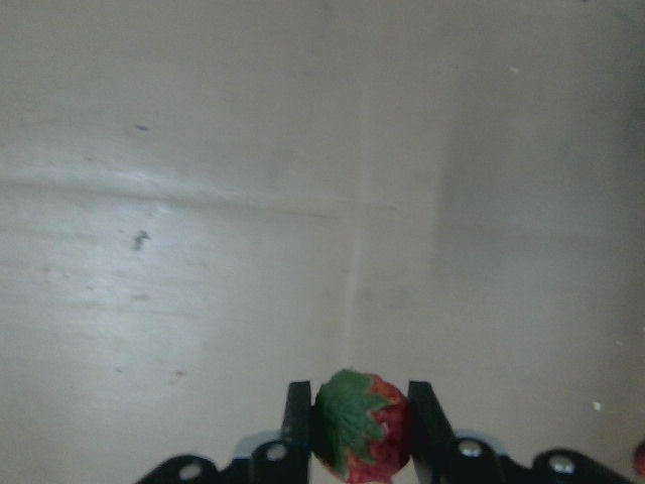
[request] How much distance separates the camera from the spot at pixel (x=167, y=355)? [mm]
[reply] about 278 mm
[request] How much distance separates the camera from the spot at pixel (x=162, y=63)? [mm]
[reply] about 243 mm
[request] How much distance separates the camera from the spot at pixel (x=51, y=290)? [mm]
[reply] about 270 mm
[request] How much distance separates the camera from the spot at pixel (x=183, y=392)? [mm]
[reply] about 283 mm
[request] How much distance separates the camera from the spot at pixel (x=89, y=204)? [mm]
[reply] about 259 mm
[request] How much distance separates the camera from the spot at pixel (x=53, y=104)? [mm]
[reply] about 247 mm
